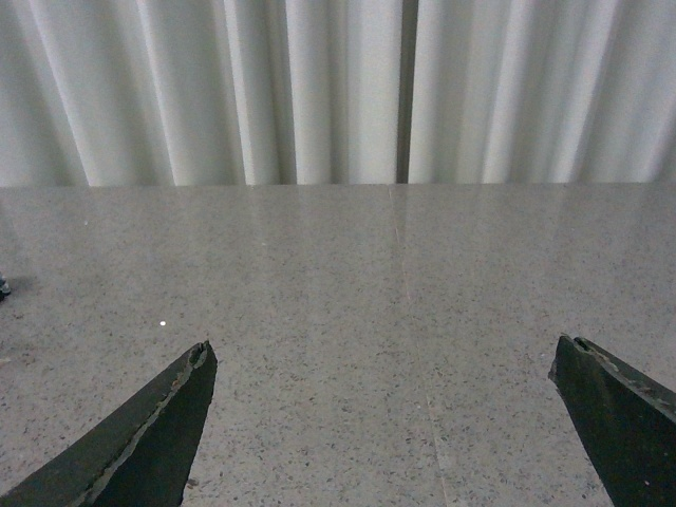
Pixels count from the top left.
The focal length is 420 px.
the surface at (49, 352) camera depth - 33.0 centimetres.
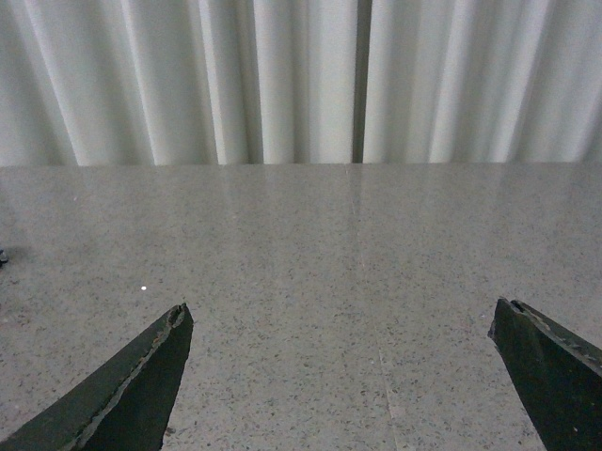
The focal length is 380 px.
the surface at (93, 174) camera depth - 61.9 centimetres.
